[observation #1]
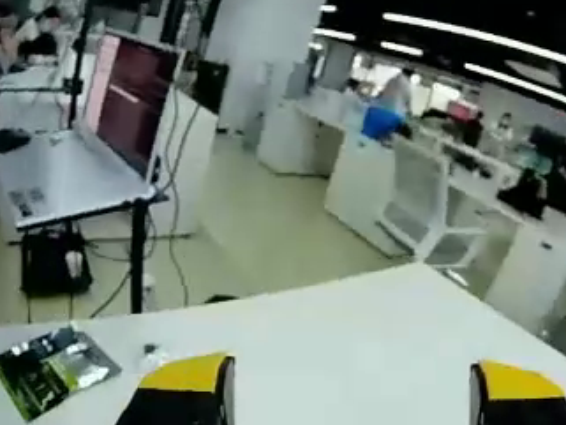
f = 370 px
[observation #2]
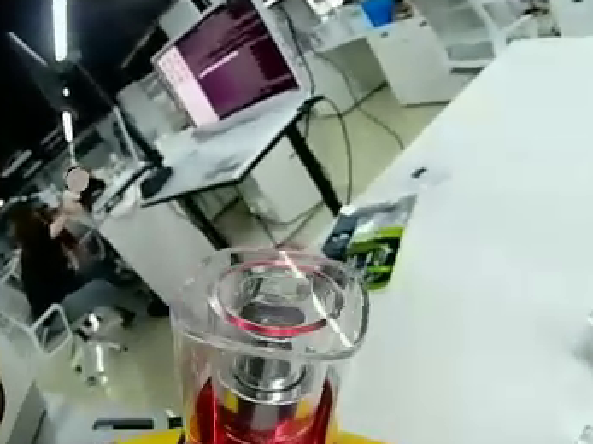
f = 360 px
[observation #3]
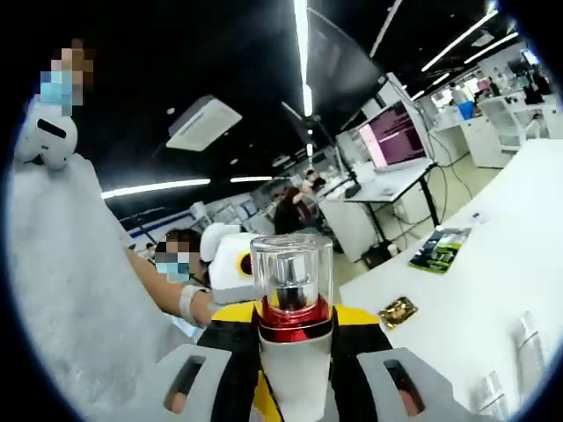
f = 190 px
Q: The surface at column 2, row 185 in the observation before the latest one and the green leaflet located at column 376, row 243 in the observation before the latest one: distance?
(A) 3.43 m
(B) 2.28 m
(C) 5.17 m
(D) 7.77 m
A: C
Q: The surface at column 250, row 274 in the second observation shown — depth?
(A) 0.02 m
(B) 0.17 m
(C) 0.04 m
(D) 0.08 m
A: D
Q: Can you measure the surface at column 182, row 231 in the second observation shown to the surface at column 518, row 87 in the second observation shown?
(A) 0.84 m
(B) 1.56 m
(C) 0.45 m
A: B
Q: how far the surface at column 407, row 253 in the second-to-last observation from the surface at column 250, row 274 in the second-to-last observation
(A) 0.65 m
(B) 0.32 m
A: B
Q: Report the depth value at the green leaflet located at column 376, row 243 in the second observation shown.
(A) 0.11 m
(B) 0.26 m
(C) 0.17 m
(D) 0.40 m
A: D
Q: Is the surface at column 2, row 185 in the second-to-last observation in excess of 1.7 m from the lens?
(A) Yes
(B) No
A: A
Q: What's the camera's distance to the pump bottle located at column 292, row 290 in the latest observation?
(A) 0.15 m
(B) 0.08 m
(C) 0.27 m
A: B
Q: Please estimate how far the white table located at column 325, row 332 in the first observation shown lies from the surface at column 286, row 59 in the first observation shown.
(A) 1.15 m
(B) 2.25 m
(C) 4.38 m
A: C
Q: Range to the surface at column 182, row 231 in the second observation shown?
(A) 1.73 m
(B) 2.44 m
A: A
